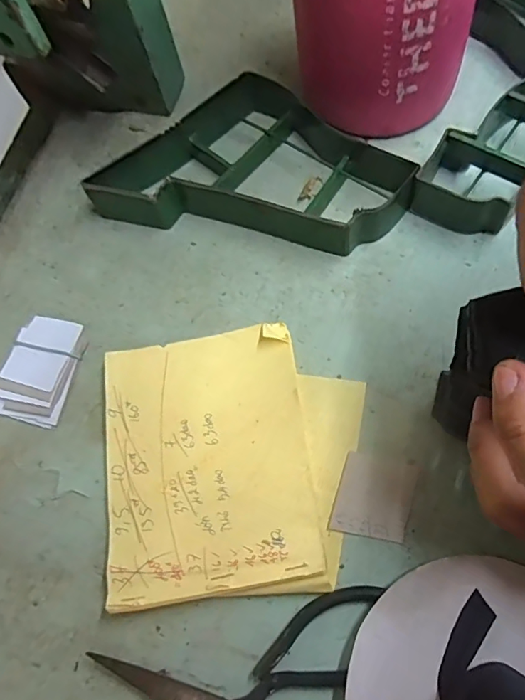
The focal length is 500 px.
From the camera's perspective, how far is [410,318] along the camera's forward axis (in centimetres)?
31.4

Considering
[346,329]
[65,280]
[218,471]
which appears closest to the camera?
[218,471]

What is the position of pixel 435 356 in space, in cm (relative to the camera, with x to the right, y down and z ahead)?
(10.9, 0.6, 29.8)

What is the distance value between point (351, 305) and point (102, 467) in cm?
18.2

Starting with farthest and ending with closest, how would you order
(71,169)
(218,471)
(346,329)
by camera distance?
(71,169), (346,329), (218,471)

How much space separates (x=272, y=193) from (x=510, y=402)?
26.1 centimetres

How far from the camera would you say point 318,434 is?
288 millimetres

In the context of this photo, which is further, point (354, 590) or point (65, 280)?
point (65, 280)

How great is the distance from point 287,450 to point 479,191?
0.226m

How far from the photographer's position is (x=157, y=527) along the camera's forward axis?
0.891 feet

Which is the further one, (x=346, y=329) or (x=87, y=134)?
(x=87, y=134)

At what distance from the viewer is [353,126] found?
0.380m

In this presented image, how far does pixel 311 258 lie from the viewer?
0.346 m

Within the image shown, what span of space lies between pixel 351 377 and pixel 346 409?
0.021 m

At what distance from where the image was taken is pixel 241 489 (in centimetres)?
27.4

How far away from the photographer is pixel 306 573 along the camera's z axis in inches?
9.46

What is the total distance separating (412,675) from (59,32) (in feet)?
1.391

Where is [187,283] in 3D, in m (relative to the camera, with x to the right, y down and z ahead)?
(-0.047, -0.040, 0.351)

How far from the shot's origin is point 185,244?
36.6 centimetres

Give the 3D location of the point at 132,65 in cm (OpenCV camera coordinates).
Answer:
(-8.3, -18.7, 38.3)

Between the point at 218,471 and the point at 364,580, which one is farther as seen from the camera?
the point at 218,471

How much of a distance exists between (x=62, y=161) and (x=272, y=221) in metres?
0.178

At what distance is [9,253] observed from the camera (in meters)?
0.384
